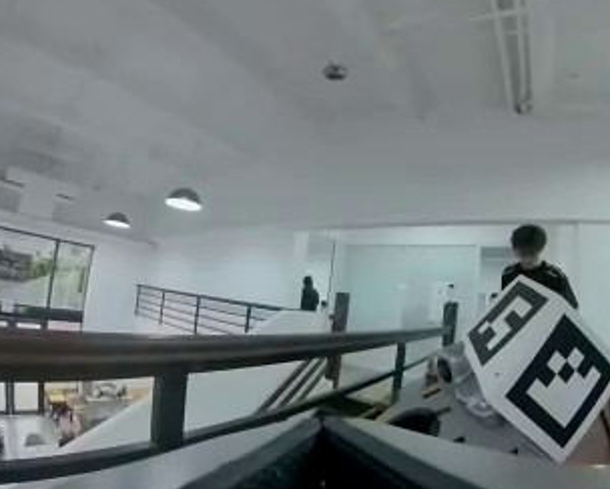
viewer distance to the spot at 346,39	9 feet
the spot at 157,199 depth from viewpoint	20 feet
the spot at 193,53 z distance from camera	10 feet
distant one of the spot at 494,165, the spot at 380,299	the spot at 380,299
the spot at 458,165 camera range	10 feet
